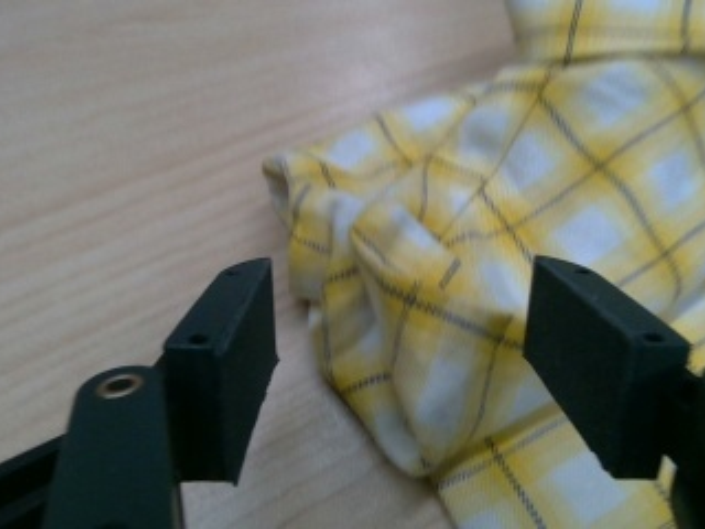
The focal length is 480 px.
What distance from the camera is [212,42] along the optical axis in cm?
21.7

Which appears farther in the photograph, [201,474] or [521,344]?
[521,344]

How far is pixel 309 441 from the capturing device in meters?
0.119

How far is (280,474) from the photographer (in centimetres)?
11.4

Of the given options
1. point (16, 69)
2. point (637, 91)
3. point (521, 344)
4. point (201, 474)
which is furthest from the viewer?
point (16, 69)

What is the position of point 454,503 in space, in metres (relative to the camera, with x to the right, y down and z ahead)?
(0.024, 0.056, 0.111)

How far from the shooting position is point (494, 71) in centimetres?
21.0

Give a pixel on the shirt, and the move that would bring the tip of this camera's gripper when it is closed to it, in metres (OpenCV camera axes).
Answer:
(567,166), offset (0.051, -0.035, 0.021)

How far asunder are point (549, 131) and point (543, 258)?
0.061m

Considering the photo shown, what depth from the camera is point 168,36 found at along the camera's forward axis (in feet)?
0.723

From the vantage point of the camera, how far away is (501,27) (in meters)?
0.231

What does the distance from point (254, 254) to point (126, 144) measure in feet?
0.240

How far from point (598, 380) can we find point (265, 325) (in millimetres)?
58

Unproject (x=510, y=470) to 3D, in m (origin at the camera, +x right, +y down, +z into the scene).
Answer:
(0.038, 0.049, 0.114)

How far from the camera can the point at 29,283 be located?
143 millimetres

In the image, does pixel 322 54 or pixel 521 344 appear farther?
pixel 322 54

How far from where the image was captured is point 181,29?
0.224m

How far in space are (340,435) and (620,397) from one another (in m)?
0.070
